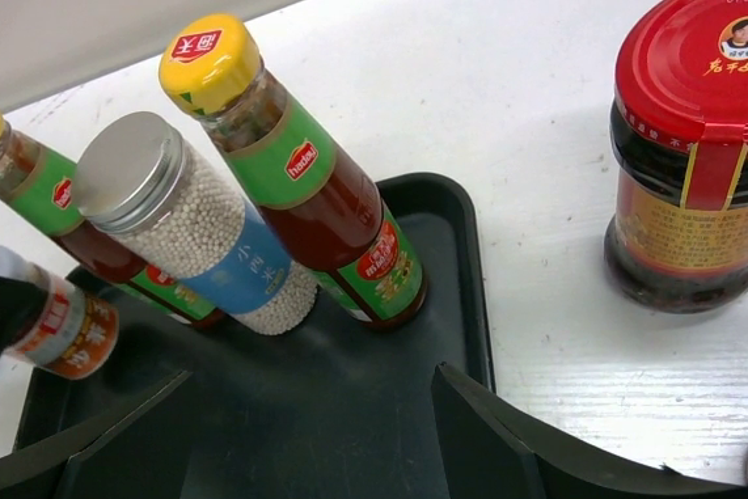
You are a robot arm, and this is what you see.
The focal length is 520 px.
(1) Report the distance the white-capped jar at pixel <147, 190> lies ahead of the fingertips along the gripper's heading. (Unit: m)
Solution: 0.099 meters.
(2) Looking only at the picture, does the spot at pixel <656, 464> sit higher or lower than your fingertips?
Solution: Lower.
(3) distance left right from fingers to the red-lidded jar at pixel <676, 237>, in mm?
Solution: Right 136 millimeters.
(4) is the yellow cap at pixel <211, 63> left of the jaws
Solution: Yes.
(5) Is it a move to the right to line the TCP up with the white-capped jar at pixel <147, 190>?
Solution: No.
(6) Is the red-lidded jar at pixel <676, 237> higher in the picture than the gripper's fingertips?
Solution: Yes.
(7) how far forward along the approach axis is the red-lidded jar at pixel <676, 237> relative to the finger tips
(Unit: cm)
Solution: 6.3 centimeters.
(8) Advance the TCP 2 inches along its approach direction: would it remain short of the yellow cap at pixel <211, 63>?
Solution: Yes.
